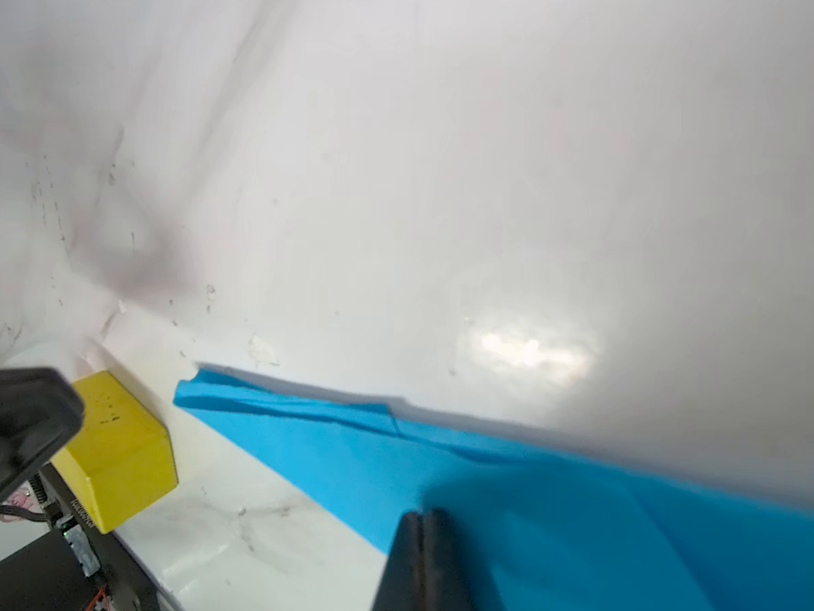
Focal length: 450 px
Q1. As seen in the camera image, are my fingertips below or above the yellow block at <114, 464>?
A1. Below

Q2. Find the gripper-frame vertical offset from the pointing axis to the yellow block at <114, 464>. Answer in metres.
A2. Down: 0.048 m

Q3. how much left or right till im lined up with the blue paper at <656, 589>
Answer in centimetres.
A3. Right: 3.5 cm

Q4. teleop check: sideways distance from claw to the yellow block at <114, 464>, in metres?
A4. Left: 0.114 m

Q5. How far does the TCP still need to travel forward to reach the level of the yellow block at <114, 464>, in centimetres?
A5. 6.2 cm

